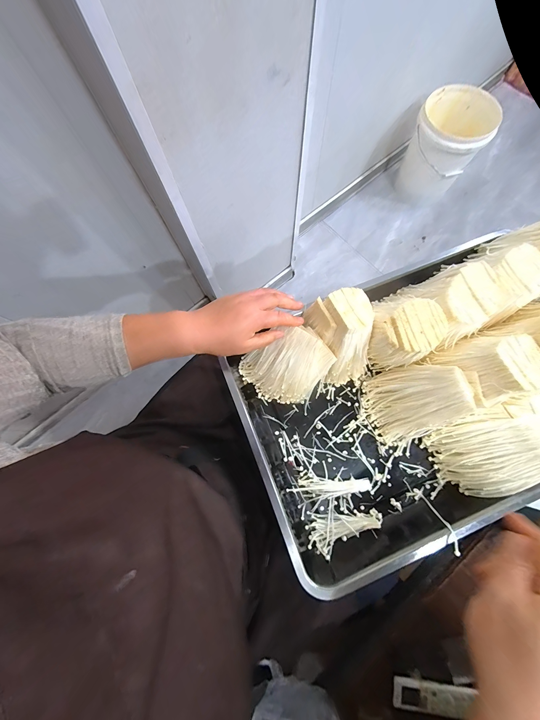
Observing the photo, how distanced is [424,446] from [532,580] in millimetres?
218

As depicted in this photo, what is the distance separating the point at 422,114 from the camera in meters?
1.039

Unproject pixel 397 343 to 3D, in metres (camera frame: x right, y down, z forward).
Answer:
(0.180, -0.023, 0.371)

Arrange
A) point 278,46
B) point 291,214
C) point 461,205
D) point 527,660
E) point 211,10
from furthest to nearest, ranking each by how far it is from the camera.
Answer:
point 461,205, point 291,214, point 278,46, point 211,10, point 527,660

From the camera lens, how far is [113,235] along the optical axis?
64.1 cm

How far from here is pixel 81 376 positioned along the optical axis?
0.322 metres

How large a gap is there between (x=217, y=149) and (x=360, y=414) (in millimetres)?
573

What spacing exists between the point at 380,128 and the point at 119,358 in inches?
54.11

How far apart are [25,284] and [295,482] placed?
74.7cm

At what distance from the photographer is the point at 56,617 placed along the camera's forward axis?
0.137 meters

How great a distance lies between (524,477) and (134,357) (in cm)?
54.4

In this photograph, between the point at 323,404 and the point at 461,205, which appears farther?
the point at 461,205

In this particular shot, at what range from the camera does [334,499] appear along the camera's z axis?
41.4 cm

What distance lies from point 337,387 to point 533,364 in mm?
260

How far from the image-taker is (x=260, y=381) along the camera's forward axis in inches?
17.77

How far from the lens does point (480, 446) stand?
38.8 cm

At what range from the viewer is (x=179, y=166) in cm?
49.5

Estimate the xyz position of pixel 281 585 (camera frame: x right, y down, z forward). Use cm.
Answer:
(1.9, 37.7, 44.1)

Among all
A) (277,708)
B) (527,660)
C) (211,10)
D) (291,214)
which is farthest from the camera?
(291,214)

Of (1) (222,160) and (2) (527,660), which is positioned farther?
(1) (222,160)

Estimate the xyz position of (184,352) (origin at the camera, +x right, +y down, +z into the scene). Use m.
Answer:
(-0.117, -0.011, 0.362)

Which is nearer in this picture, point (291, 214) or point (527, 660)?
point (527, 660)

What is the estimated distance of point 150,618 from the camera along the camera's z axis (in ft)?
0.596
